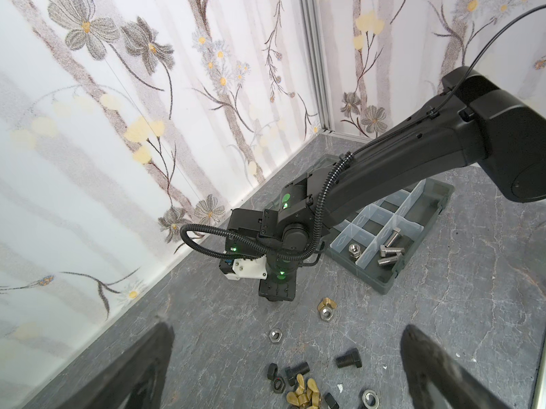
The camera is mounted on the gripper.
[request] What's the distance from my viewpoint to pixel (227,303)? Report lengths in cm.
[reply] Approximately 52.0 centimetres.
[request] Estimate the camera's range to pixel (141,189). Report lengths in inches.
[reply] Approximately 22.6 inches.
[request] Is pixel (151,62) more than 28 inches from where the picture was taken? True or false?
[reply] False.
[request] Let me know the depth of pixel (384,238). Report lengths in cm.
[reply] Approximately 48.9 centimetres.
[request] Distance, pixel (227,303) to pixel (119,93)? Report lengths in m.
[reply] Approximately 0.479 metres.
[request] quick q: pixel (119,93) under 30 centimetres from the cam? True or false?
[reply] False.
